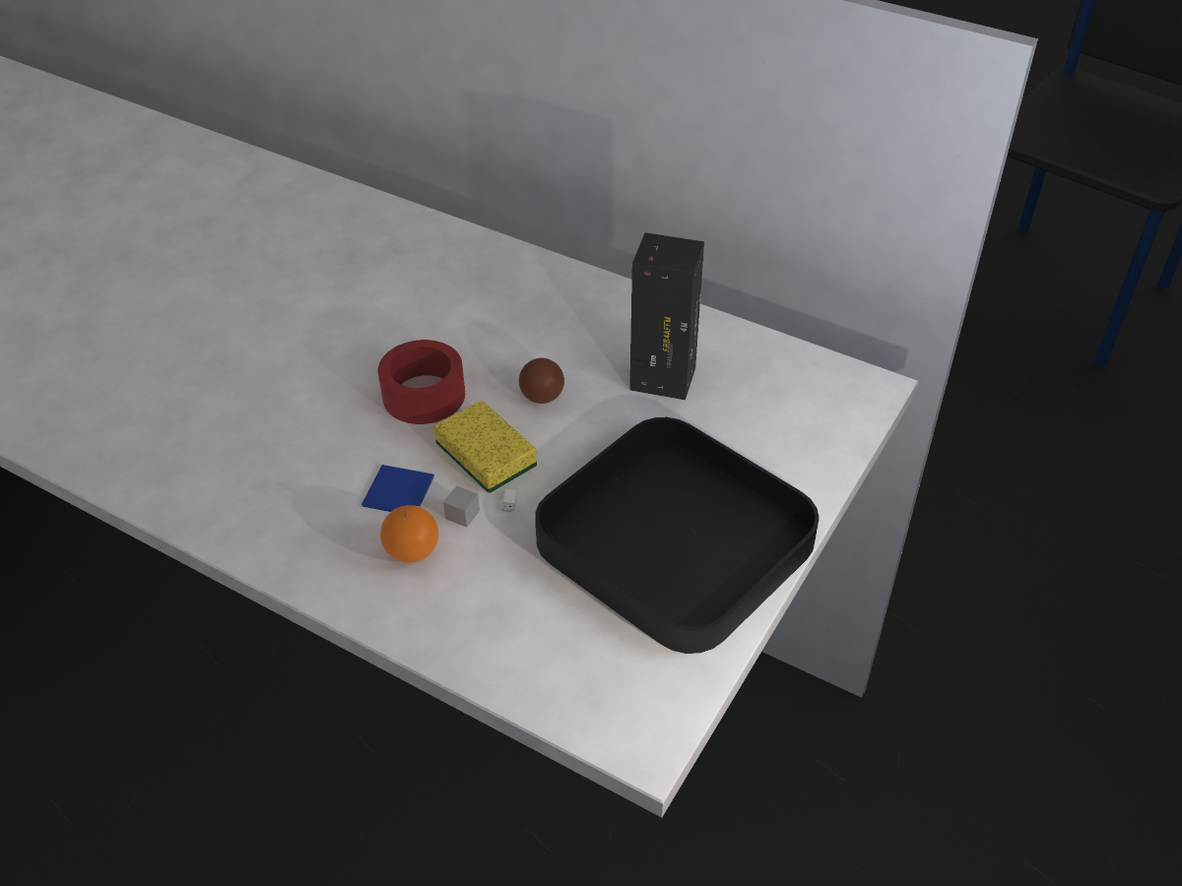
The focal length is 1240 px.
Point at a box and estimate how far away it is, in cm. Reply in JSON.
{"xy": [665, 314], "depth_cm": 146.3}
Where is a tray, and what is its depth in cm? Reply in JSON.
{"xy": [677, 533], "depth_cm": 139.3}
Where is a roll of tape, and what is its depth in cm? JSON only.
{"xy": [425, 398], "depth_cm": 149.6}
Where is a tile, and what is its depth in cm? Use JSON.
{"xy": [397, 488], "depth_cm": 144.4}
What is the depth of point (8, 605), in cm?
243.3
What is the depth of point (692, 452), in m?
1.483
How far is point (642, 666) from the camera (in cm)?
127.0
